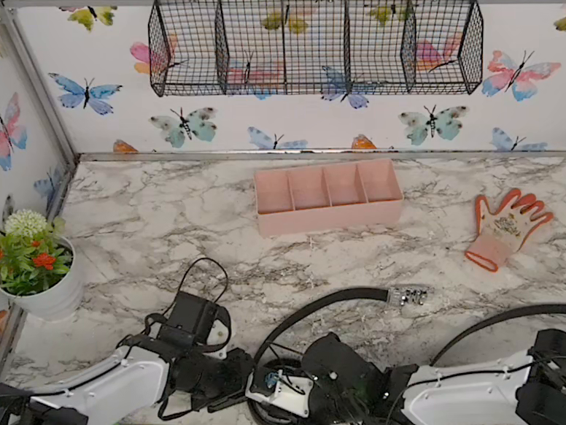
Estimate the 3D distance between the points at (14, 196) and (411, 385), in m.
0.838
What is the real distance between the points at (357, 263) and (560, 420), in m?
0.597
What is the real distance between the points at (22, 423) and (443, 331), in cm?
68.9
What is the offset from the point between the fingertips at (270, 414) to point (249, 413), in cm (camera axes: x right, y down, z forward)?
-3.4, 0.4, 1.5
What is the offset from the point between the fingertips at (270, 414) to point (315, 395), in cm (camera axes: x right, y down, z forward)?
6.8, -5.8, -8.3
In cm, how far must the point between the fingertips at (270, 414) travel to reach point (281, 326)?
15.1
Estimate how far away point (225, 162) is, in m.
1.231
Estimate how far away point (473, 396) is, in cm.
55.2
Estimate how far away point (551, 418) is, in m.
0.470
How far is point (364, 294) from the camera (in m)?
1.008
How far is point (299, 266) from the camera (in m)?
1.052
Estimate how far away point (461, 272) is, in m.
1.044
